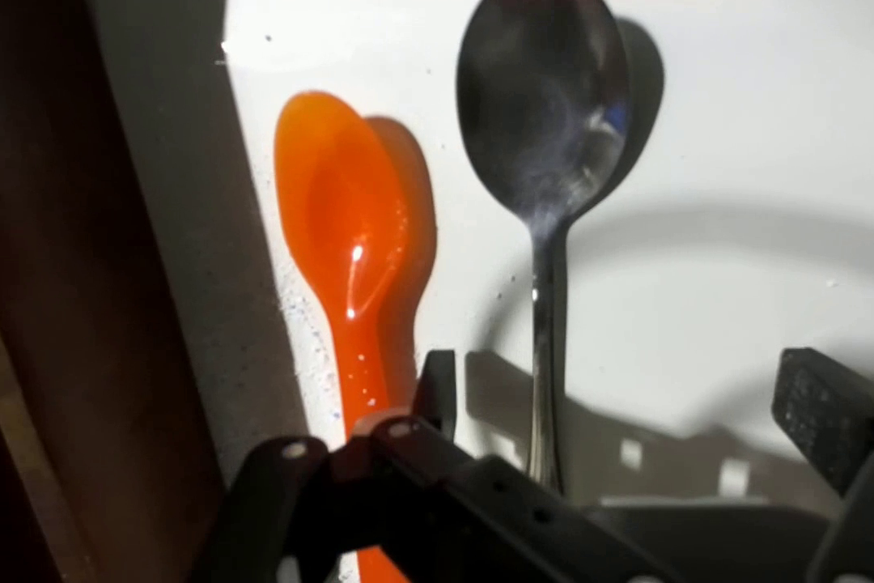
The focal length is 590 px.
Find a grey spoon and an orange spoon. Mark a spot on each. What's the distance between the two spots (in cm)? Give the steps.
Grey spoon: pixel (542, 106), depth ≈ 14.0 cm
Orange spoon: pixel (333, 203), depth ≈ 15.0 cm
Gap in the image plane ≈ 5.6 cm
Depth gap = 15.0 − 14.0 = 1.0 cm
Distance = √(gap in the image plane² + depth gap²) = √(5.6² + 1.0²) = 5.7 cm
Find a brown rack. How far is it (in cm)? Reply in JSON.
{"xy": [105, 324], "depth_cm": 14.5}
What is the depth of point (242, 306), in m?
0.171
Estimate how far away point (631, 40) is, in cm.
13.9
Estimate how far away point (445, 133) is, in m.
0.150
